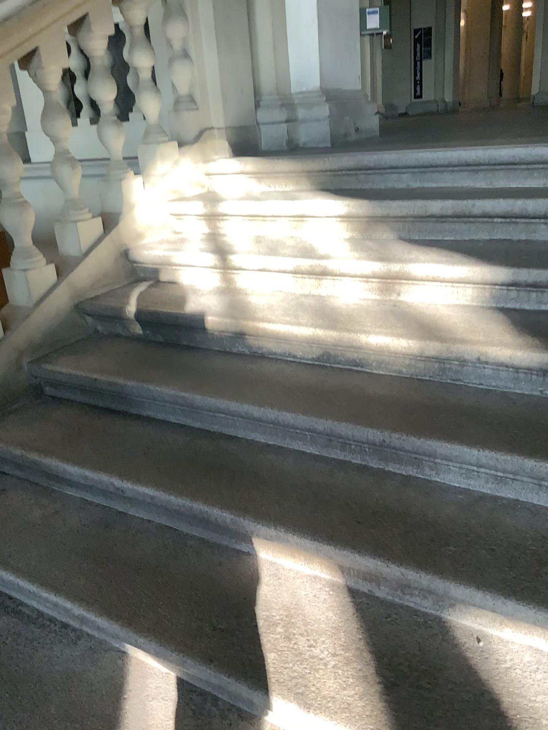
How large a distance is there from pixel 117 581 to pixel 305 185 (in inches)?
73.4

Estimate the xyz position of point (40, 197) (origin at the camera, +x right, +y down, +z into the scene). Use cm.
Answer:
(-88, -61, 230)

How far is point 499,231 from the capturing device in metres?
2.09

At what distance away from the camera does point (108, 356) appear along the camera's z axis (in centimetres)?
224

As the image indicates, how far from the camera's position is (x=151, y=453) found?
1831mm

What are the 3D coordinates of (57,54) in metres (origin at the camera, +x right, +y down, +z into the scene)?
(-0.78, -1.10, 2.21)

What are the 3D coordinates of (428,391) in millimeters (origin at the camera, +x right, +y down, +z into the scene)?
(445, 97, 1745)

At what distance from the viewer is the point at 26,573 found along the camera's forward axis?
1602mm

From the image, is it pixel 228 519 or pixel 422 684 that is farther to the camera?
pixel 228 519

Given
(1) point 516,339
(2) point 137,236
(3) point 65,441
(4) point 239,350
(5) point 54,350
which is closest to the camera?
(1) point 516,339

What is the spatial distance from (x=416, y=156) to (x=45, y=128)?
1.46 metres

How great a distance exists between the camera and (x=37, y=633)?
5.14 ft

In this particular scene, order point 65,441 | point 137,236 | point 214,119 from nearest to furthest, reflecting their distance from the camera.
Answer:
point 65,441 → point 137,236 → point 214,119

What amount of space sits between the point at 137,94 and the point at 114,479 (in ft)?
5.75

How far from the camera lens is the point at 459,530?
139 centimetres

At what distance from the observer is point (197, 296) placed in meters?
2.34

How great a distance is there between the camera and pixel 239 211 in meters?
2.69

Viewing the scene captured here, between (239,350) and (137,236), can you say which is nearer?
(239,350)

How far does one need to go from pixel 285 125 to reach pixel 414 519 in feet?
7.97

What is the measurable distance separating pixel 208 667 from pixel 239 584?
216 mm

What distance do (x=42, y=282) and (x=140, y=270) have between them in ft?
1.32

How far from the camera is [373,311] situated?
2.02 metres

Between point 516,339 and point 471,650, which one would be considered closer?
point 471,650
